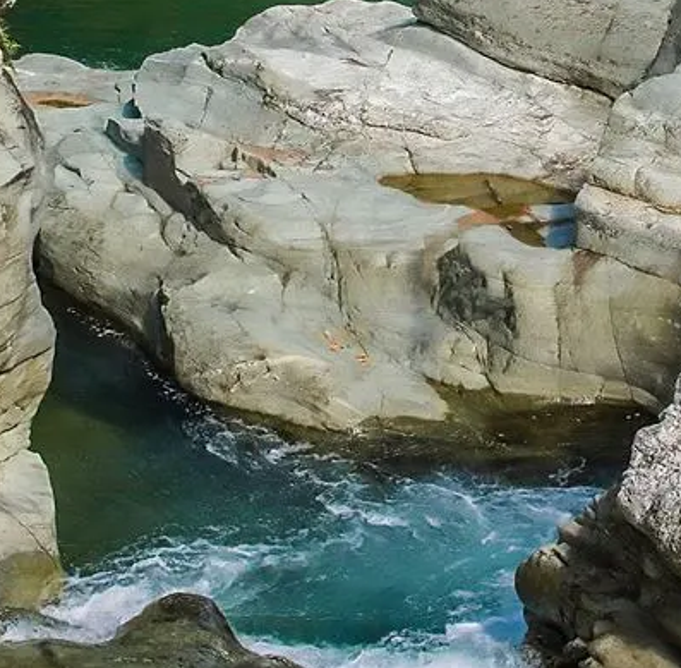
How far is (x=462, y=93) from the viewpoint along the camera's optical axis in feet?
63.1

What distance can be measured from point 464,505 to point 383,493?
0.67 m

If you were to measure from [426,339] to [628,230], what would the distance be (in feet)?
6.58

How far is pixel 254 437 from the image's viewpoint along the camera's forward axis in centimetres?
1582

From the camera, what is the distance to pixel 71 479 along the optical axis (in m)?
15.4

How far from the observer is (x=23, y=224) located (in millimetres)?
13408

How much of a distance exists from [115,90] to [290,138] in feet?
10.1

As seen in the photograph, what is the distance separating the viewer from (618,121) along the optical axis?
17210mm

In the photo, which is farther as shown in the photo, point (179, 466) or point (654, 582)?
point (179, 466)

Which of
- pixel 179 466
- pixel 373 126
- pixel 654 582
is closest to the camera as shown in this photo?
pixel 654 582

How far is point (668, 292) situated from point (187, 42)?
34.4 ft

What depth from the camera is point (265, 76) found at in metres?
19.2

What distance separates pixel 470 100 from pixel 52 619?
8.16 metres

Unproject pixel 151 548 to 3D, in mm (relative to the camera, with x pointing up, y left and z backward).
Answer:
(-1643, 1442, -14407)

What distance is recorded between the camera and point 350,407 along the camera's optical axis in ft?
51.7

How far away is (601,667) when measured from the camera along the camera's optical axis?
37.0 ft

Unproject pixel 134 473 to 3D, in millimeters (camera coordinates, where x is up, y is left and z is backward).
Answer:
(-1143, 1692, -15468)

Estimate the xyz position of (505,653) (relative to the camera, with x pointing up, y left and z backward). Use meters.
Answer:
(-2.16, -1.12, -12.56)

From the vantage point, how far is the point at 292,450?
1562cm

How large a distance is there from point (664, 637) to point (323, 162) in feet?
27.4

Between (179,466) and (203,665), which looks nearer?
(203,665)

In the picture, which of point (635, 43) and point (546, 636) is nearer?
point (546, 636)

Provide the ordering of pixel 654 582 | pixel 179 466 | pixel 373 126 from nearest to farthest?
pixel 654 582, pixel 179 466, pixel 373 126
